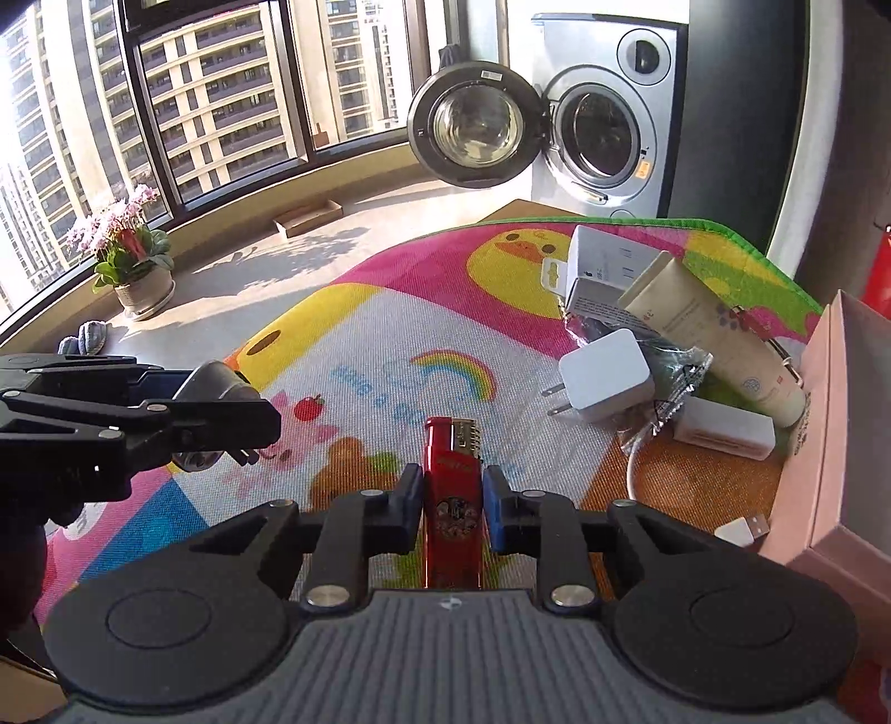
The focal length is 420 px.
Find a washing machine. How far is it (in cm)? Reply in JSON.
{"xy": [595, 124], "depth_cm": 121.1}
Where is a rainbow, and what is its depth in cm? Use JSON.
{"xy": [434, 360], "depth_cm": 25.1}
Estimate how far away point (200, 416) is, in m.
0.124
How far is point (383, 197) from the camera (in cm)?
185.7
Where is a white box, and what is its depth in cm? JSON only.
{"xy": [601, 265], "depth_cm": 22.5}
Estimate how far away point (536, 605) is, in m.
0.056
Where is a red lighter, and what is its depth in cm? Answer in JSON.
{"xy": [453, 493], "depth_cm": 11.9}
